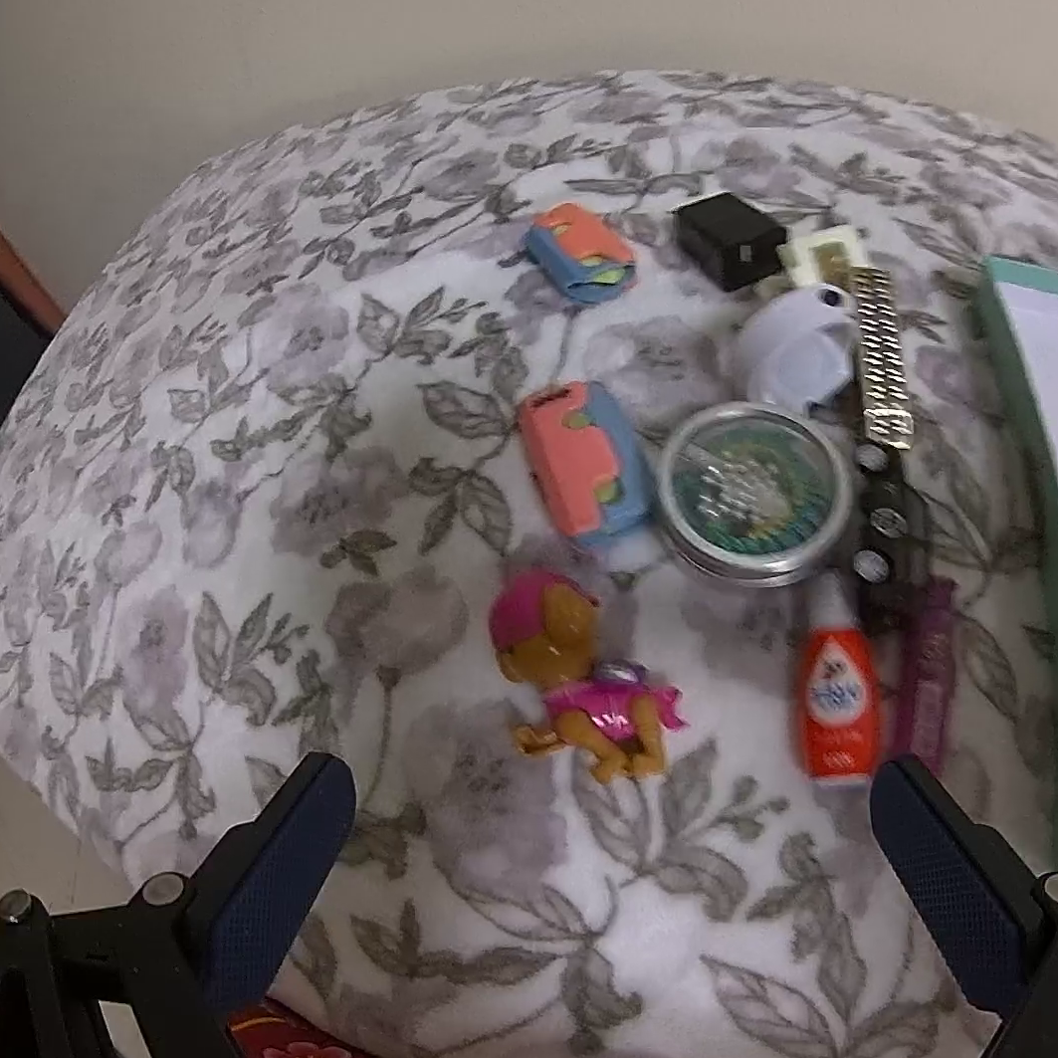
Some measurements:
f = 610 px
Operator: Is the round tin at column 751, row 487 less than 9 centimetres in width? Return a boolean.
Robot: true
Operator: Does the round tin at column 751, row 487 have to shift right or left so it's in the horizontal middle of the photo?
Robot: left
